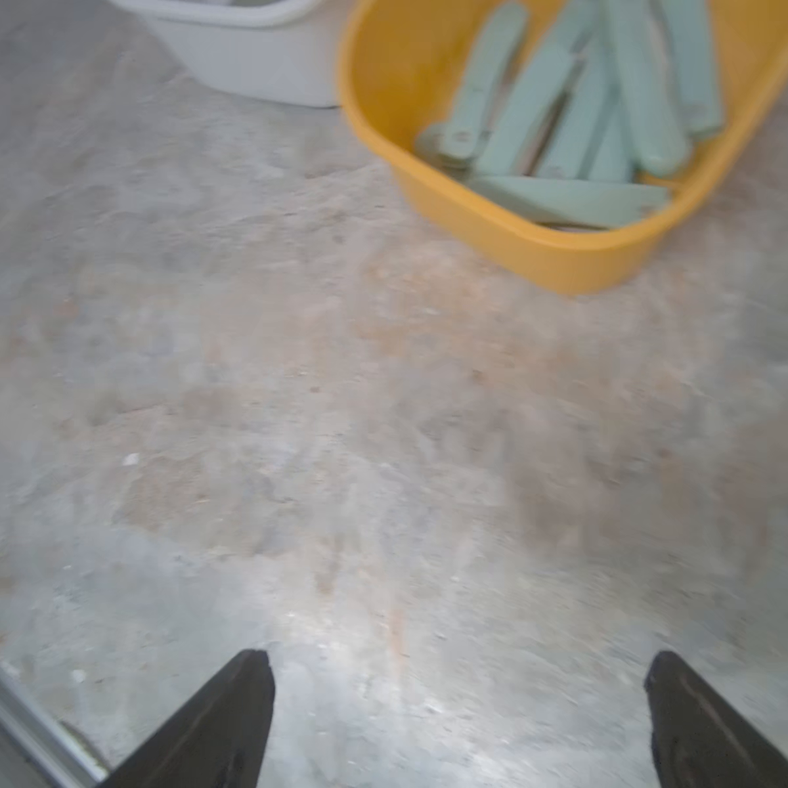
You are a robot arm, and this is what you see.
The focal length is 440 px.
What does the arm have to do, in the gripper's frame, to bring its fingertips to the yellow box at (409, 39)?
Left: 2 centimeters, up: 15 centimeters, forward: 21 centimeters
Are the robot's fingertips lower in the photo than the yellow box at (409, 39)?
Yes
